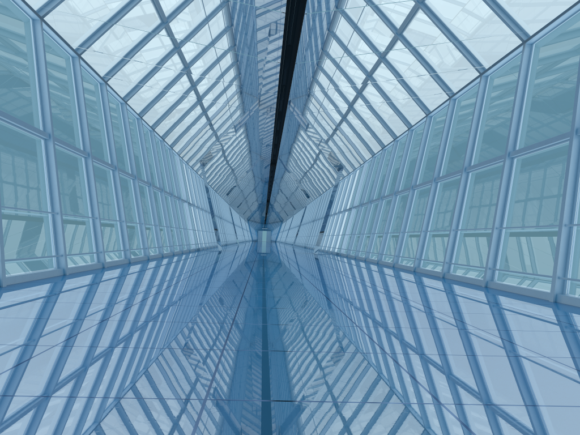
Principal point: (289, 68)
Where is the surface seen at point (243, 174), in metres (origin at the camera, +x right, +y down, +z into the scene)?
(-2.45, 5.63, 25.43)

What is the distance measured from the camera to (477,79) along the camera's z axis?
11.6 m

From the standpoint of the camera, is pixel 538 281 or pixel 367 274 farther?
pixel 538 281

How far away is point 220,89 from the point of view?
10961 millimetres

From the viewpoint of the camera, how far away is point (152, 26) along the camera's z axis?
26.9 ft

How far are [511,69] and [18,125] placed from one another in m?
39.4

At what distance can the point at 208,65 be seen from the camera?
9.47 metres

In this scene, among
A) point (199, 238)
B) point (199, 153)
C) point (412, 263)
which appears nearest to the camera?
point (199, 153)

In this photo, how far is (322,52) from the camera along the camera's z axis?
8.14 metres

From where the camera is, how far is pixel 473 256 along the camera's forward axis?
27603mm

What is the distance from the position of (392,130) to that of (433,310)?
473 inches

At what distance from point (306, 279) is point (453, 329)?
4.80m

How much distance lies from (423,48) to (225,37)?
367 cm

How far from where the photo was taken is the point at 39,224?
88.7ft

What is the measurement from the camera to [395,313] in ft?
15.3

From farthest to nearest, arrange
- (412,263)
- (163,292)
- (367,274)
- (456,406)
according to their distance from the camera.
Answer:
1. (412,263)
2. (367,274)
3. (163,292)
4. (456,406)

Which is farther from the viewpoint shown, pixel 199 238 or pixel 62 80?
pixel 62 80

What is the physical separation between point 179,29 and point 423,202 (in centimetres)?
2386

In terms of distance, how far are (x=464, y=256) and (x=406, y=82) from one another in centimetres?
2047

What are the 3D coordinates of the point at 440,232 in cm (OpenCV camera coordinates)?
(844, 923, 2692)

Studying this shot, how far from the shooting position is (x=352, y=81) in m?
10.1

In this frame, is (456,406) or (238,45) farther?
(238,45)

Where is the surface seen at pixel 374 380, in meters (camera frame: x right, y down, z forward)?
(0.42, 1.55, 2.37)
